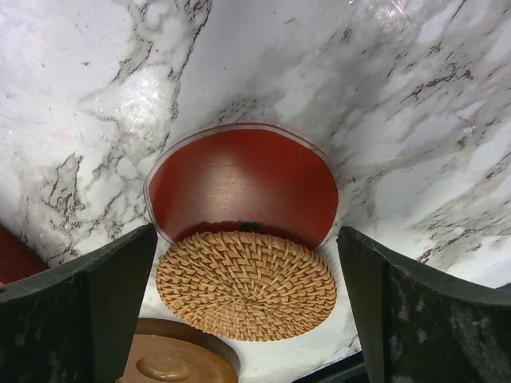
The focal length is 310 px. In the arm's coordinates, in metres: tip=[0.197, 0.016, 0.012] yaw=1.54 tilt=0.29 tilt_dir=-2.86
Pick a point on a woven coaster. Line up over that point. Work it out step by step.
Woven coaster: pixel (242, 286)
Spot straight below the gripper: (245, 234)
Gap right in the image ~ -0.003 m
Gap up in the image ~ -0.033 m
Image right, in the arm's axes = (cos(yaw), sin(yaw)) = (cos(1.54), sin(1.54)) = (0.031, 1.000)
Image up, in the arm's axes = (-sin(yaw), cos(yaw)) = (-1.000, 0.031)
Move = gap right * image right + gap up * image up = -0.003 * (0.031, 1.000) + (-0.033) * (-1.000, 0.031) = (0.033, -0.004) m
Goal = tip + move = (0.197, 0.016) + (0.033, -0.004) = (0.230, 0.012) m
Distance to move = sqrt(0.033**2 + (-0.004)**2) = 0.033 m
Lined up to begin with (within 0.02 m)? 0.033 >= 0.02, so no
